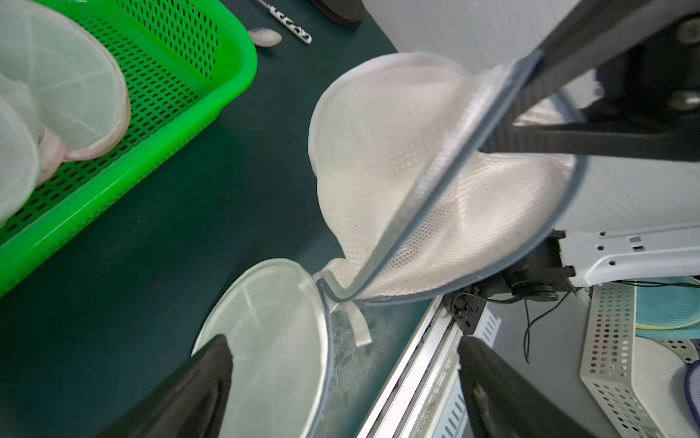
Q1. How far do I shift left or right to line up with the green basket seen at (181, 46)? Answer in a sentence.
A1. Measured left/right from the fingertips, the green basket seen at (181, 46) sits 202 mm to the left.

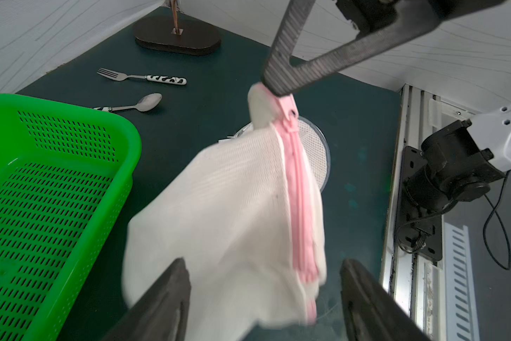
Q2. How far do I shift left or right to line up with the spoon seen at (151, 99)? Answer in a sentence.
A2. Measured left/right from the fingertips, the spoon seen at (151, 99) sits 224 mm to the left.

